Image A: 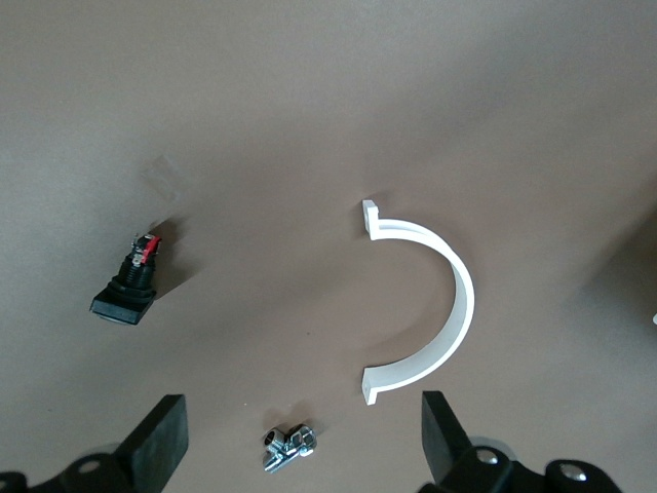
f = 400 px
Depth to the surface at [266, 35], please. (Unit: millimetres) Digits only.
256
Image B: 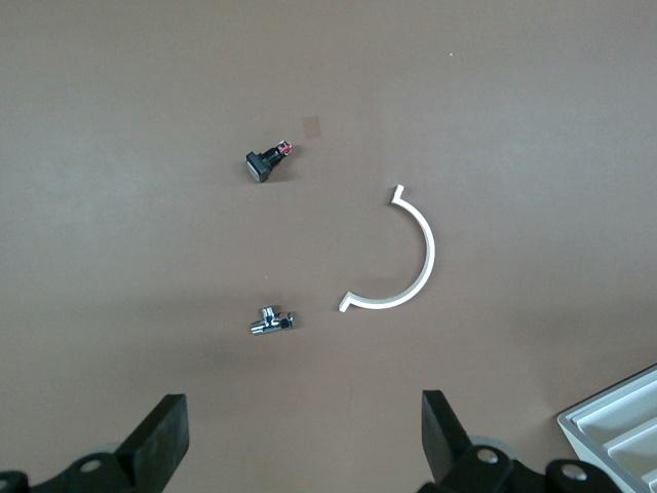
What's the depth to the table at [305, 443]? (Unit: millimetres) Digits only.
600
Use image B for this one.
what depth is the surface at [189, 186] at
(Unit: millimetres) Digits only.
570
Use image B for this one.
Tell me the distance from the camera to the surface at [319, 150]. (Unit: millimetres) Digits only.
559
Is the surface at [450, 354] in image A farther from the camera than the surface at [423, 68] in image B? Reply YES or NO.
NO
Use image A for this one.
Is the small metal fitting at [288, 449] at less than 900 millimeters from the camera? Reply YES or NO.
YES
